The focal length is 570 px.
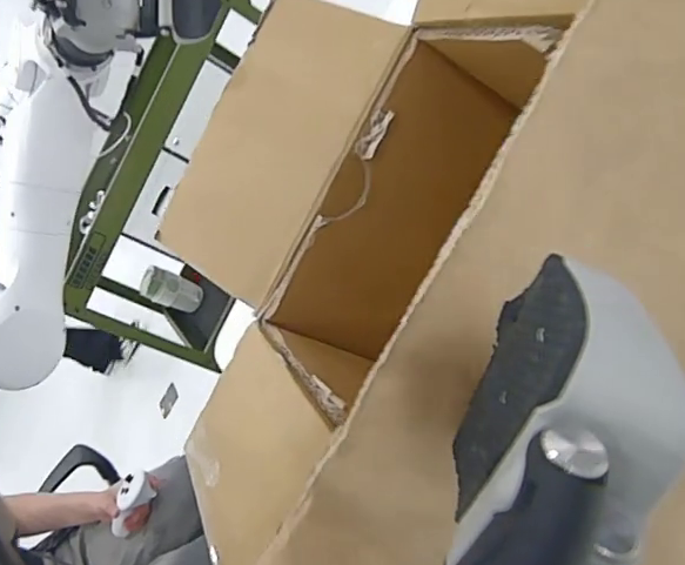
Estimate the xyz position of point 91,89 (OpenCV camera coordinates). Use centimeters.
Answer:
(-25.1, -19.3, 51.4)

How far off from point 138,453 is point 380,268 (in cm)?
225.0

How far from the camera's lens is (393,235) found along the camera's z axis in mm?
425

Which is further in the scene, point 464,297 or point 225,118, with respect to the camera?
point 225,118

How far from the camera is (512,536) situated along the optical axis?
0.07 m

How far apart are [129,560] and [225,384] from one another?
2.144 feet

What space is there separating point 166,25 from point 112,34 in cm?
5.0

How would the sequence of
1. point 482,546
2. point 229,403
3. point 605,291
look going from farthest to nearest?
point 229,403 > point 605,291 > point 482,546

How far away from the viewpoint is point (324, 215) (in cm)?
39.6

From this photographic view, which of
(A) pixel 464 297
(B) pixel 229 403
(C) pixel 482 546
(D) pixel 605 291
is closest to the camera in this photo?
(C) pixel 482 546

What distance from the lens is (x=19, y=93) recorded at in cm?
48.4

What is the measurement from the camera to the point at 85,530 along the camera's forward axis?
0.93m

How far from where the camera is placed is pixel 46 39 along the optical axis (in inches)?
17.36

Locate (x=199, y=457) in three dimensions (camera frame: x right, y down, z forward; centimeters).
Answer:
(-10.5, 12.7, 39.8)

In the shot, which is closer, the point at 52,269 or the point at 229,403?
the point at 229,403

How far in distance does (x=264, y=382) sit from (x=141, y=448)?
225.0 cm

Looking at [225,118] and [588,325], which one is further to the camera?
[225,118]

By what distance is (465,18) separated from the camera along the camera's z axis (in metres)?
0.33

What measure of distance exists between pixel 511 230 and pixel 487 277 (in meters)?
0.01

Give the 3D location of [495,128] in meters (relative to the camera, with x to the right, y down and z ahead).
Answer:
(0.111, -0.116, 0.432)

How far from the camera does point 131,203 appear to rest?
0.93m

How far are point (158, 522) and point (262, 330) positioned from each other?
0.66 m

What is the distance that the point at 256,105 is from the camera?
1.380 feet
